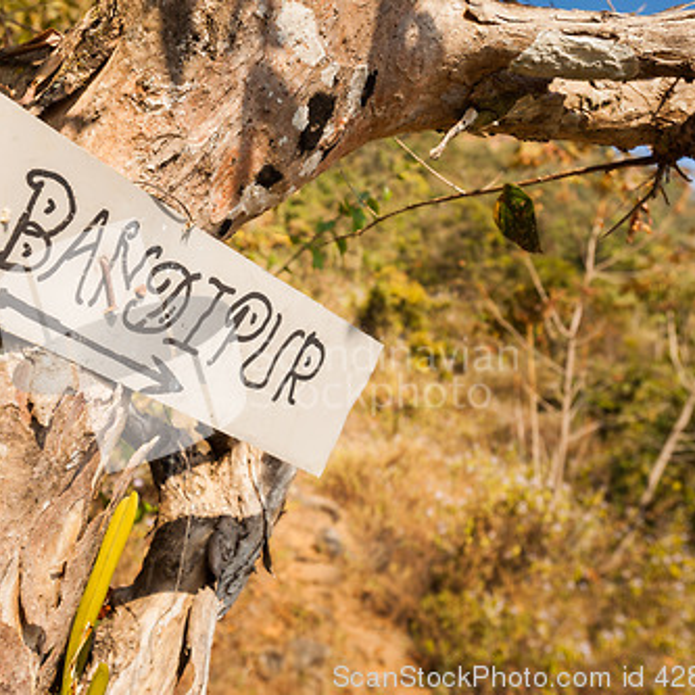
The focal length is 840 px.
From where this photo was taken, how far away is the green leaf at pixel (97, 589)? [cm]
58.3
From where this photo was taken, how far away is the twig at pixel (485, 193)? [cm]
69.0
how far the twig at pixel (485, 193) from the green leaf at pixel (97, 589)
[cm]
43.3
wondering how long the twig at pixel (485, 193) is
[cm]
33.5
